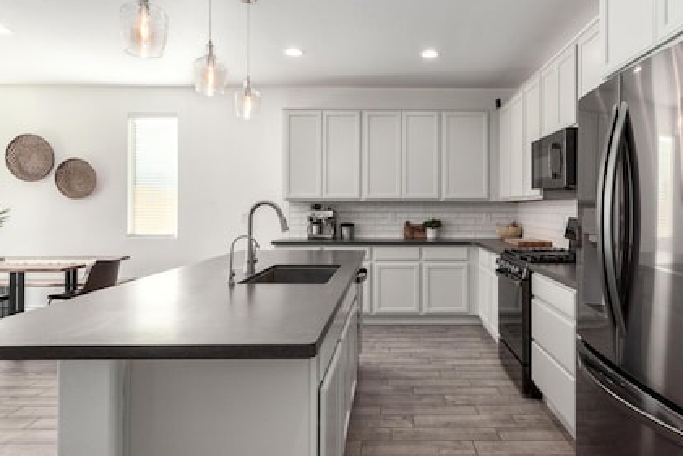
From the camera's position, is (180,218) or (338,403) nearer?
(338,403)

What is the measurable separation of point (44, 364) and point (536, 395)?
12.3ft

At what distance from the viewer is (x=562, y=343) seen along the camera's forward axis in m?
2.79

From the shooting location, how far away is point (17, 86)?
6.54 m

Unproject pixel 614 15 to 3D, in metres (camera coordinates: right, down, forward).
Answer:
(1.09, -0.85, 2.04)

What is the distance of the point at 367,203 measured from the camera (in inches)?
248

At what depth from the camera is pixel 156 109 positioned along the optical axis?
6477 millimetres

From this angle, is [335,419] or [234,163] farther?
[234,163]

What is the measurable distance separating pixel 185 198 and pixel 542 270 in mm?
4553

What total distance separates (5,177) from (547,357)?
6254 mm

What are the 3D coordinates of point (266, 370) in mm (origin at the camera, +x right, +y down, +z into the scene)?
(-208, 408, 1617)

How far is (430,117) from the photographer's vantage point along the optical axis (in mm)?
5830

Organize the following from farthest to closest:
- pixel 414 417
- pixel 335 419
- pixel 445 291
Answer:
pixel 445 291 > pixel 414 417 > pixel 335 419

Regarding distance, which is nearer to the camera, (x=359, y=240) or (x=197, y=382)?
(x=197, y=382)

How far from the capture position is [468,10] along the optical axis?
12.2 ft

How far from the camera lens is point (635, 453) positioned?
164 centimetres

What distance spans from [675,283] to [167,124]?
19.9ft

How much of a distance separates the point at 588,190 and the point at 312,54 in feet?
11.3

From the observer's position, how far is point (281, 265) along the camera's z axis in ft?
10.5

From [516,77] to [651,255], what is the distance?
4448mm

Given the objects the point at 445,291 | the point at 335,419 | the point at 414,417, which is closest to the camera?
the point at 335,419

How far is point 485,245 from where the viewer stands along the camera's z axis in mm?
5069

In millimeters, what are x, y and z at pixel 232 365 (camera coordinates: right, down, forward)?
(-307, 395, 1631)
